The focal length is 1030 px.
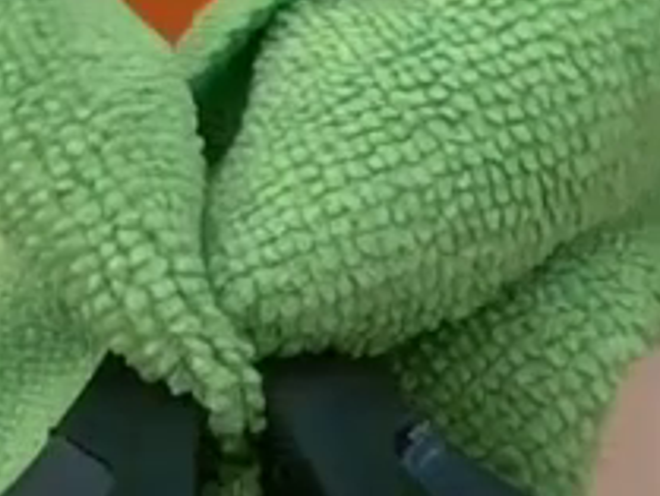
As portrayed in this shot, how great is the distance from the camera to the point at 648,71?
104 mm

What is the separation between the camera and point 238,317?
3.52 inches

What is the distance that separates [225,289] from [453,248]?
2.1 centimetres

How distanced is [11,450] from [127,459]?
0.116ft

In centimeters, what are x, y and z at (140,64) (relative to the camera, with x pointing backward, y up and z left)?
(-9.5, 1.7, 1.8)

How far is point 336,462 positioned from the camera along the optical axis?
0.235 ft

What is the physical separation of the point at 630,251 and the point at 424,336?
0.03 m

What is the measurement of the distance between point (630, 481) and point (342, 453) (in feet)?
1.01

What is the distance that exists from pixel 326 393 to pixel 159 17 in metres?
0.33

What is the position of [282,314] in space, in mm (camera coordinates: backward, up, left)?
(-90, -6, 4)

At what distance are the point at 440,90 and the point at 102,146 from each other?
0.103ft

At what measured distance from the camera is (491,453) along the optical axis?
0.10 m

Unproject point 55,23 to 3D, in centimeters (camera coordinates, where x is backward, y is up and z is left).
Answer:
(-9.1, 2.1, 2.5)

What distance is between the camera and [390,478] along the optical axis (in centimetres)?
7.0

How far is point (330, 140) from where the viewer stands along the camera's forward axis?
0.311ft

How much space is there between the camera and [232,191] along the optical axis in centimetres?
9.5

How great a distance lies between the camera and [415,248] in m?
0.09

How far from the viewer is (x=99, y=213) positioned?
87 mm
